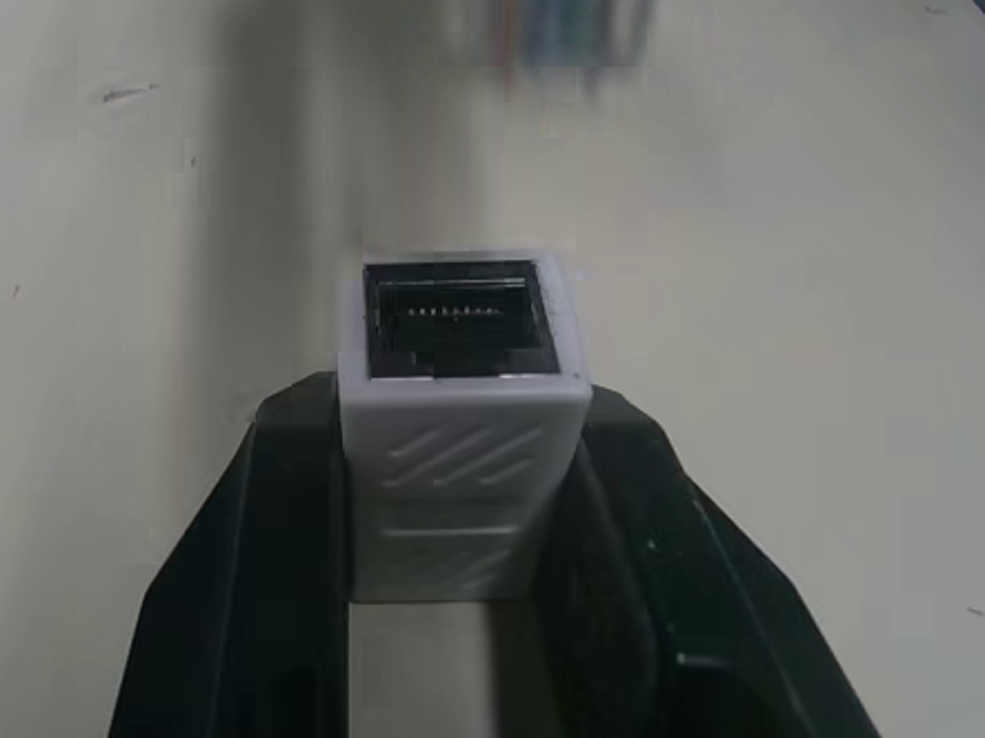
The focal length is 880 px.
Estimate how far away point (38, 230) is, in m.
0.13
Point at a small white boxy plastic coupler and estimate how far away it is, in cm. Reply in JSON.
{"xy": [461, 390], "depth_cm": 7.2}
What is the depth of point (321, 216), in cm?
13.2
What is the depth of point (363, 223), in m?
0.13
